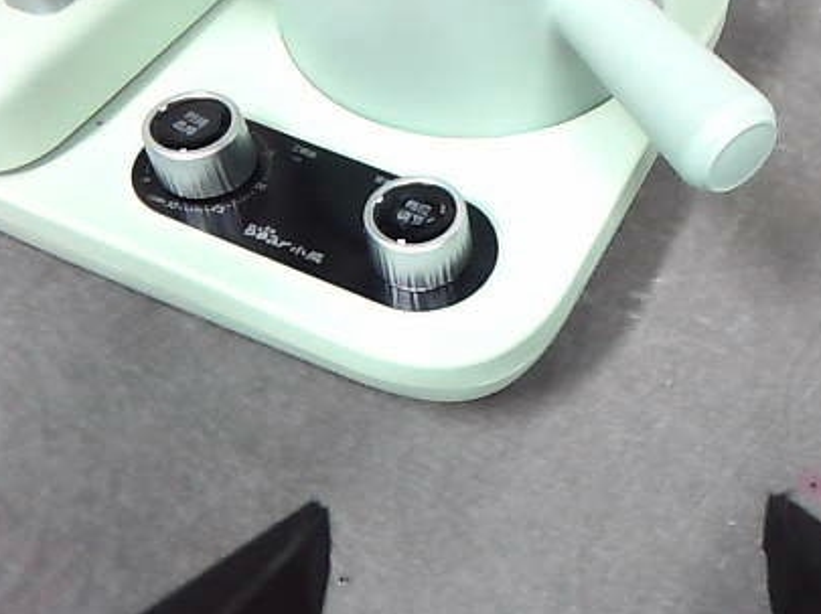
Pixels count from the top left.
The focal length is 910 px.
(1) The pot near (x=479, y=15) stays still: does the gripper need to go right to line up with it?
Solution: No
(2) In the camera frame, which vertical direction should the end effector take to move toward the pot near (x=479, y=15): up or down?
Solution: up
